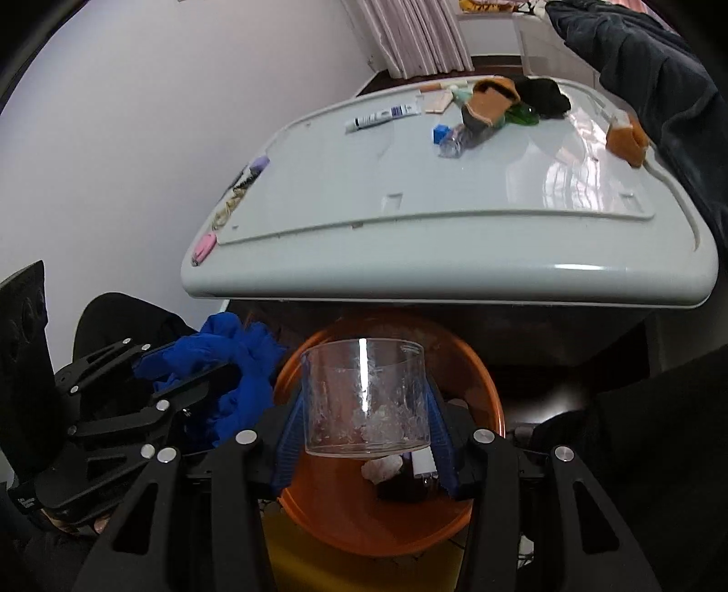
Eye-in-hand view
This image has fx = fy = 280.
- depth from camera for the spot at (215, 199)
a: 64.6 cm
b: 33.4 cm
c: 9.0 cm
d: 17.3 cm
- a
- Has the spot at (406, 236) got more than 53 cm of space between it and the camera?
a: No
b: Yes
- a
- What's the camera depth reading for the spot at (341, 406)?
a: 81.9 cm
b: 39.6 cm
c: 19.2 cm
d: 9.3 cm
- d
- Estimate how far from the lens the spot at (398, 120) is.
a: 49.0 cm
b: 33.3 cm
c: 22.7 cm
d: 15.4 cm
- b
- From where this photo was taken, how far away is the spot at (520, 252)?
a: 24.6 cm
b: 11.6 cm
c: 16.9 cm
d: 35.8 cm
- c
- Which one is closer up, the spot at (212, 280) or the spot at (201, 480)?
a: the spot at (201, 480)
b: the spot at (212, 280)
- a
